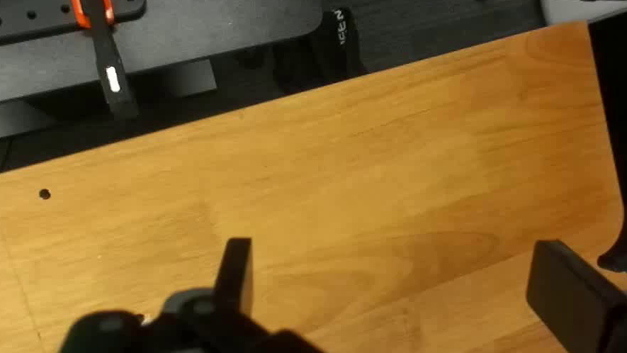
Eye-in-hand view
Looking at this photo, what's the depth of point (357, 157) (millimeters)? ~496 millimeters
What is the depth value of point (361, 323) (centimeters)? ~49.9 centimeters
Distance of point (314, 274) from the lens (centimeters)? ~48.6 centimeters
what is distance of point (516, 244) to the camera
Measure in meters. ~0.545 meters
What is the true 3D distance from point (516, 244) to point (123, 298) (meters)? ~0.390 meters
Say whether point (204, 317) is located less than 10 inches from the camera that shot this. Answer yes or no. yes
